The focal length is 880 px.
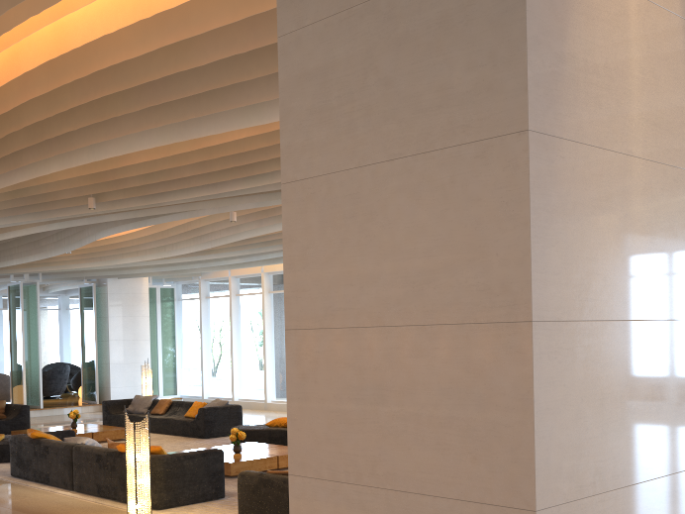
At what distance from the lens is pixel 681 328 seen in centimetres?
363

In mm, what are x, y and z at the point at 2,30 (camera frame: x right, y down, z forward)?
(-2277, -1507, 6049)

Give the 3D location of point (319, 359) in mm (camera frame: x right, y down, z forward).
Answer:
(-96, 425, 3603)

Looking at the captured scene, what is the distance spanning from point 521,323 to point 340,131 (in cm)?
115

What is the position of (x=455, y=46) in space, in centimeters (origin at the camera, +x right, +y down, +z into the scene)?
(40, -73, 317)

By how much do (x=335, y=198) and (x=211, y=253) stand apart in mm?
14746

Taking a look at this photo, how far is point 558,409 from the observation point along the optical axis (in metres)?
2.96

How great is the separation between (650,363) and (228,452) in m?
9.58

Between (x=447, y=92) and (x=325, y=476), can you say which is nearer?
(x=447, y=92)

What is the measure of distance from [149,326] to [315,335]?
21506mm

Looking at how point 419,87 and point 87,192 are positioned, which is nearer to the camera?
point 419,87

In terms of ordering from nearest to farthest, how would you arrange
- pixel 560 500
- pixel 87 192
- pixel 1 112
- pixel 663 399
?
1. pixel 560 500
2. pixel 663 399
3. pixel 1 112
4. pixel 87 192

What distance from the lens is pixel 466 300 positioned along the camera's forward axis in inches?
121

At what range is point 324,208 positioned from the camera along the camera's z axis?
362 centimetres

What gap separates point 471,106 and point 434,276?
0.60m

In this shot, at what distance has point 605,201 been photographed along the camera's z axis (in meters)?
3.25

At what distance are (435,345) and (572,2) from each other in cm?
128

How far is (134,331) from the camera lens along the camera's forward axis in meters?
23.5

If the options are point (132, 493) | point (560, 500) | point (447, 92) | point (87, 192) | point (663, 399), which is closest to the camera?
point (560, 500)

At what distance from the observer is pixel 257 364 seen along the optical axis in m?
22.7

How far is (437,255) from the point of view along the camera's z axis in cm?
318

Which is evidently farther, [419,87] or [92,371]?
[92,371]

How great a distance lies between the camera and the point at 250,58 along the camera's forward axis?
6363 mm
